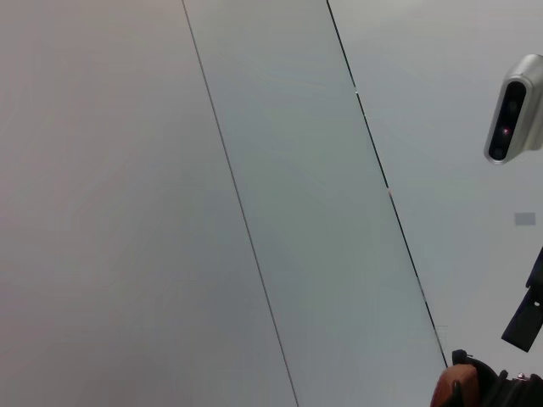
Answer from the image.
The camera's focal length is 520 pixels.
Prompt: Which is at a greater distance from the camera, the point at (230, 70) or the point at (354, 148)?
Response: the point at (354, 148)

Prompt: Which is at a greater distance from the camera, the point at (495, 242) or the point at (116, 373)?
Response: the point at (495, 242)

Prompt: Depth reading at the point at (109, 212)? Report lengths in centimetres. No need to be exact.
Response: around 51 centimeters

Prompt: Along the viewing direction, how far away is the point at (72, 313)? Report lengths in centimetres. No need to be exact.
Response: around 46 centimeters

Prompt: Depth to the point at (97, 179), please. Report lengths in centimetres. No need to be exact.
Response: around 52 centimeters

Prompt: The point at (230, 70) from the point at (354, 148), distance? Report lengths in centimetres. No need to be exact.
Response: around 25 centimeters

